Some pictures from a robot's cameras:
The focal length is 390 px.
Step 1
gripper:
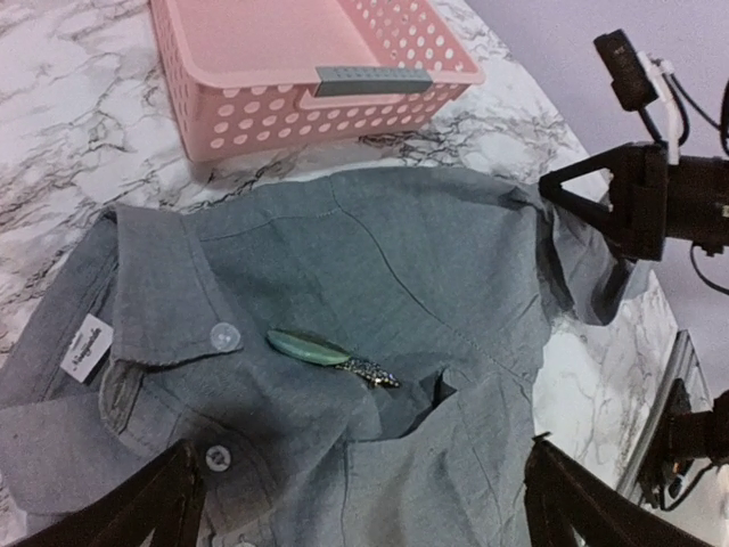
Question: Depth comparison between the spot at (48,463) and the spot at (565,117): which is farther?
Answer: spot at (565,117)

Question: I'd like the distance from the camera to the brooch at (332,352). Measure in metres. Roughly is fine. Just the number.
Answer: 0.19

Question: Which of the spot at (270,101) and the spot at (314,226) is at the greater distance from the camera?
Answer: spot at (314,226)

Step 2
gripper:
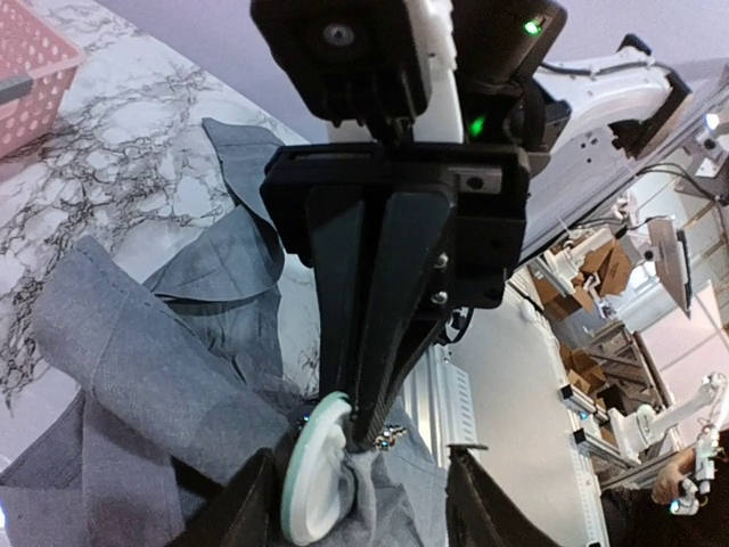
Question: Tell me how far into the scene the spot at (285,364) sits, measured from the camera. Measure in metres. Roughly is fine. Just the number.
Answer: 0.30

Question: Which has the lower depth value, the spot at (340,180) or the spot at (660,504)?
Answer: spot at (340,180)

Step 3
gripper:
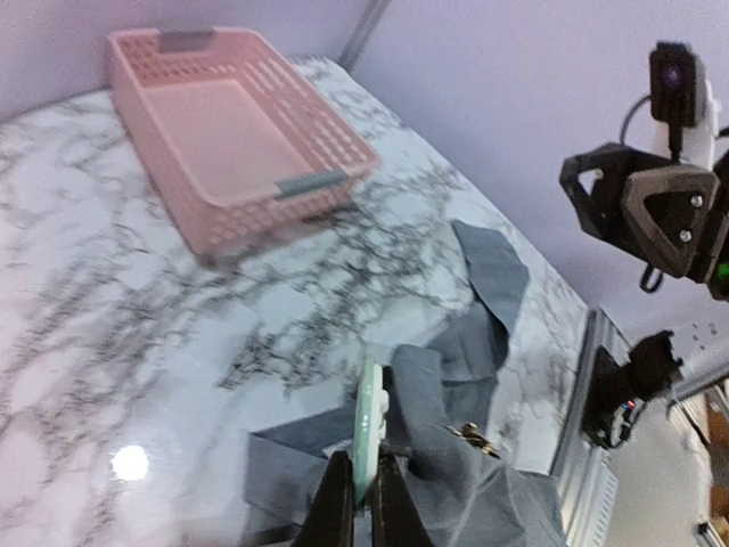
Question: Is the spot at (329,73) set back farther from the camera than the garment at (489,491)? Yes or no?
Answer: yes

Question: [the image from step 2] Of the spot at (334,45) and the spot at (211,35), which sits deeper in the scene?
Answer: spot at (211,35)

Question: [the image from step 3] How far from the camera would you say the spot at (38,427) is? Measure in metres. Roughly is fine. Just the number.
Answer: 0.19

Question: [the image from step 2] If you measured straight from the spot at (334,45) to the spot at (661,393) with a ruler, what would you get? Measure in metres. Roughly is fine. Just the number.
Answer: 3.18

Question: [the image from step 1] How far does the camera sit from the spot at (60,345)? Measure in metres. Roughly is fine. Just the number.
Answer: 0.14

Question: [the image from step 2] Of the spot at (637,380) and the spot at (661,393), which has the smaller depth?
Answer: spot at (661,393)

